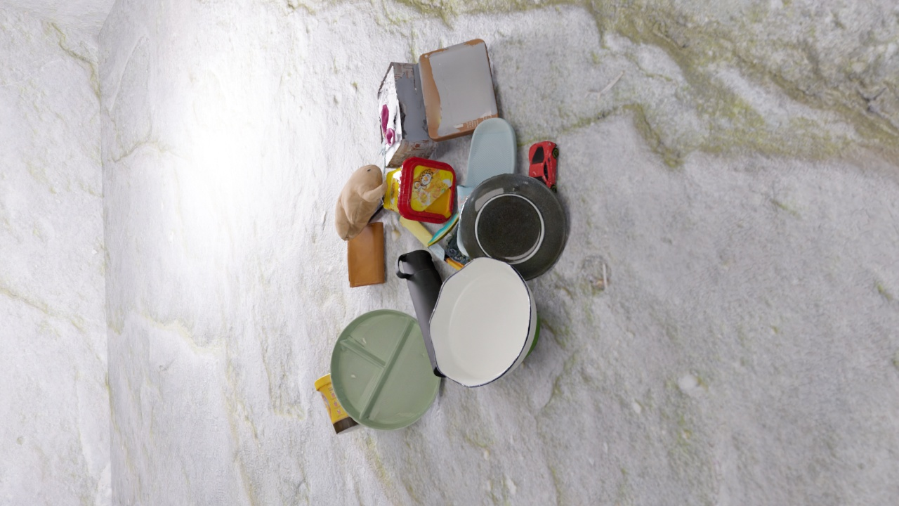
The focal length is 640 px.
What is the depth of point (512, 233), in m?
1.02
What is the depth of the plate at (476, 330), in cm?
101.7
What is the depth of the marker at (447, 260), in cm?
120.8
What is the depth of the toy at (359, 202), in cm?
128.5
